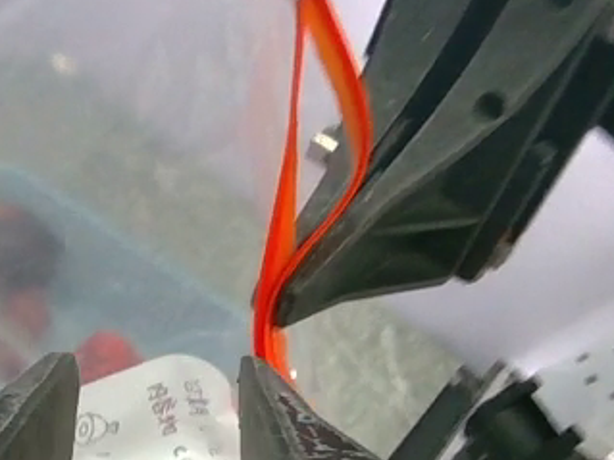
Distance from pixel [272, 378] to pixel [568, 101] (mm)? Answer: 149mm
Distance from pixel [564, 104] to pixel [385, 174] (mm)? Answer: 68mm
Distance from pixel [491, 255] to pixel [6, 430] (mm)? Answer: 187mm
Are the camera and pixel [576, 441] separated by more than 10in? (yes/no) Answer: yes
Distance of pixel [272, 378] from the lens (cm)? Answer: 13.8cm
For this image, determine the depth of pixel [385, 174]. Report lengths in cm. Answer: 21.1cm
